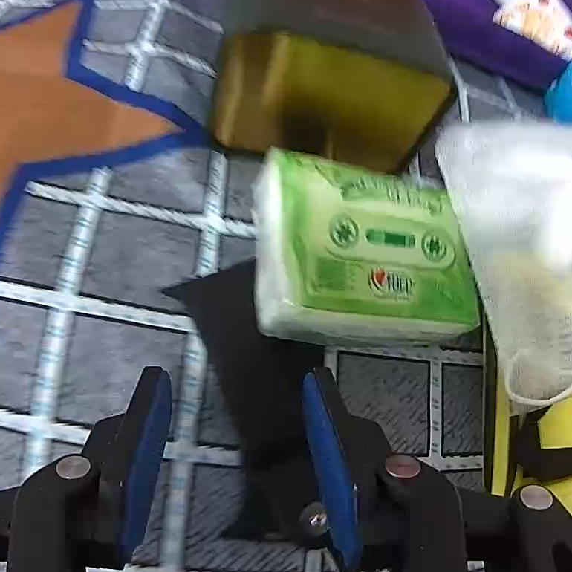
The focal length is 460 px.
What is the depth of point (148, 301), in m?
0.141
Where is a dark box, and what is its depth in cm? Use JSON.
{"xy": [325, 39], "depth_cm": 12.2}
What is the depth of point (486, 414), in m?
0.134
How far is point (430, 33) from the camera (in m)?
0.138
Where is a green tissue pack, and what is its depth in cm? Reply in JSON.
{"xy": [362, 253], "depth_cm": 13.1}
